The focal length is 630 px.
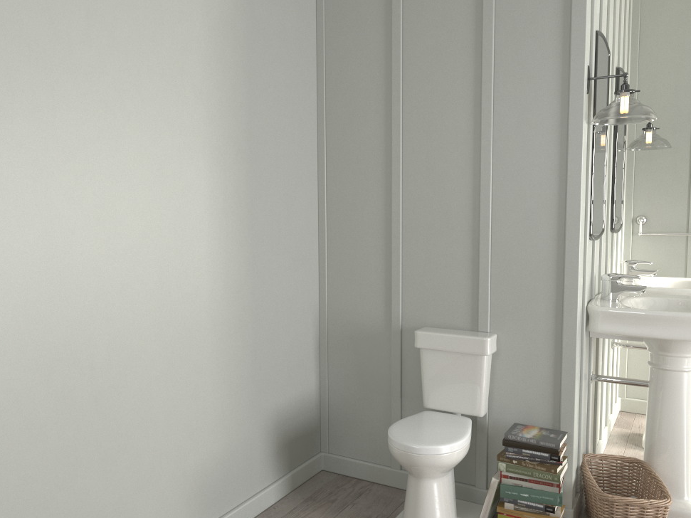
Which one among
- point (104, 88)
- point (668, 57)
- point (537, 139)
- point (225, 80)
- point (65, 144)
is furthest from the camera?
point (668, 57)

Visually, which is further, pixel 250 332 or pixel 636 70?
pixel 636 70

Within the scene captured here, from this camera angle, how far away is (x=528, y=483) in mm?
2501

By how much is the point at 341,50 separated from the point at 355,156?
493 mm

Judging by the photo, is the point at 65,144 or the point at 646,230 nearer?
the point at 65,144

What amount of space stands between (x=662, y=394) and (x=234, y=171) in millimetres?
2016

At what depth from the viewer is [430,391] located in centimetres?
274

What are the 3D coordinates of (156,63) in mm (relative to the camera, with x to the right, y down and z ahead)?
(-635, -659, 2094)

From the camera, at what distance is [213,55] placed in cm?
235

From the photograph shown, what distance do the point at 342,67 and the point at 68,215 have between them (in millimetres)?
1597

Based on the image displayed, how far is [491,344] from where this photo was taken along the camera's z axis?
8.58 feet

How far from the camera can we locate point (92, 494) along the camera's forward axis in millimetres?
1900

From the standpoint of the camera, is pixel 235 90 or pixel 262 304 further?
pixel 262 304

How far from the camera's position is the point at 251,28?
2552 millimetres

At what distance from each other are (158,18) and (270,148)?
0.75m

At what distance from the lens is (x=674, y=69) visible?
389 cm

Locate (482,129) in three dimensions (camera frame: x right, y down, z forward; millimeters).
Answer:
(563, -533, 2659)

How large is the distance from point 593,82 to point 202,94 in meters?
1.56

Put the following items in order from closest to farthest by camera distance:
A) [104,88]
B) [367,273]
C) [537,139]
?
[104,88] → [537,139] → [367,273]

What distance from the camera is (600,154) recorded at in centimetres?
288

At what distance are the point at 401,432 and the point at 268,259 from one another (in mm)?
904

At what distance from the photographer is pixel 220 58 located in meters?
2.38

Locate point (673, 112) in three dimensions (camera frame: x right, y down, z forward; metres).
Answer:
(1.95, -0.87, 3.91)
